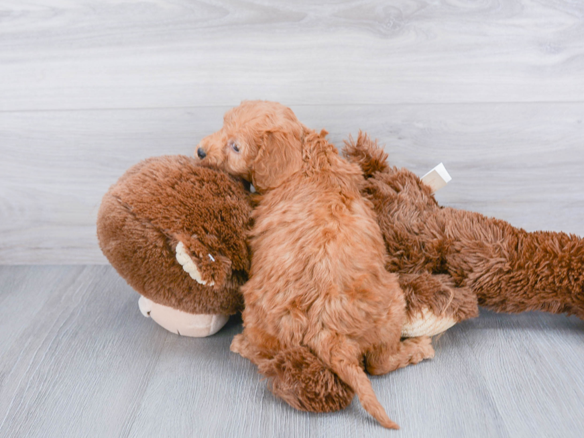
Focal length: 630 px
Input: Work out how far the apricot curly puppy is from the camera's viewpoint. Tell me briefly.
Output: Depth: 68.6 centimeters.
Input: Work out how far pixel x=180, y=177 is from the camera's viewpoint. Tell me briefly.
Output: Depth: 74.9 centimeters.
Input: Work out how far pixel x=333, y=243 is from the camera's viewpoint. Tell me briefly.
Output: Depth: 69.1 centimeters.
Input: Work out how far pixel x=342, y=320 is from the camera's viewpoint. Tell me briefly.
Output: Depth: 67.8 centimeters.
